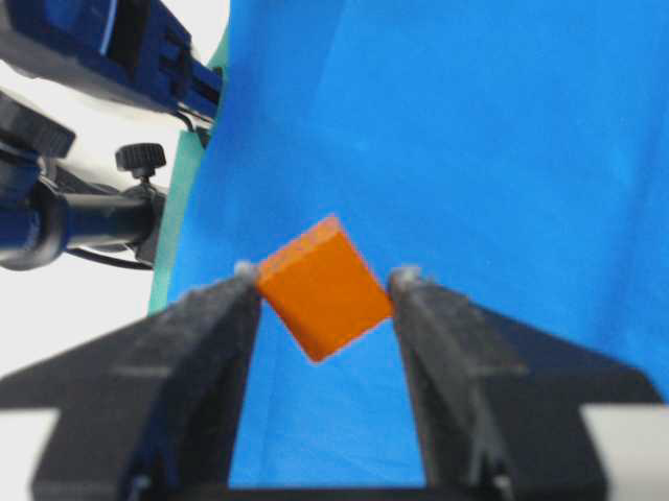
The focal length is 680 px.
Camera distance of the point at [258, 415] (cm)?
about 37.3 cm
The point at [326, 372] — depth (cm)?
about 37.0 cm
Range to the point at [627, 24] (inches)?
about 13.4 in
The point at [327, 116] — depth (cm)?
about 35.7 cm
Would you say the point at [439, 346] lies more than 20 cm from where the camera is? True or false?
false
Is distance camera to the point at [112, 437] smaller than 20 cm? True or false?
true
